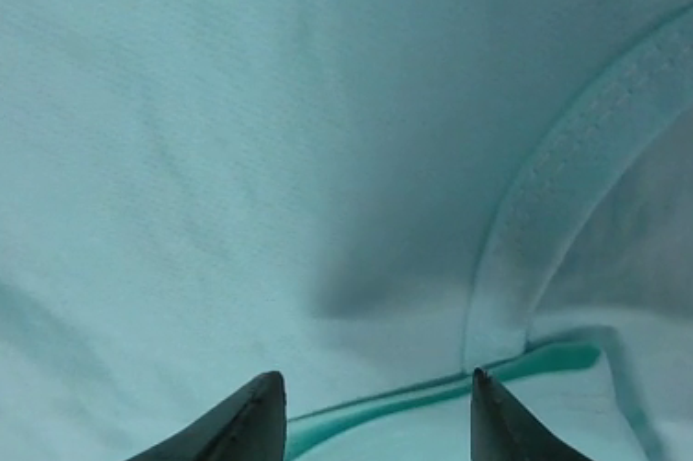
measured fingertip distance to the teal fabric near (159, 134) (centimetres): 6.6
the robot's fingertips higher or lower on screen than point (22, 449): higher
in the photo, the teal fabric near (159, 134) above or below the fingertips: above
